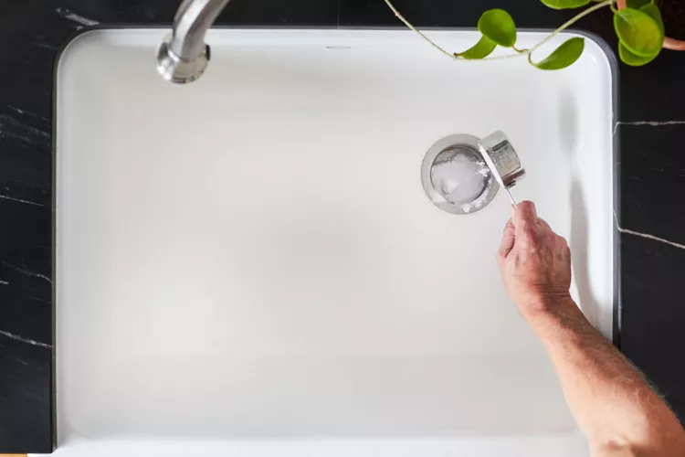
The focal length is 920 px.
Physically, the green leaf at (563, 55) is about 60 mm in length.
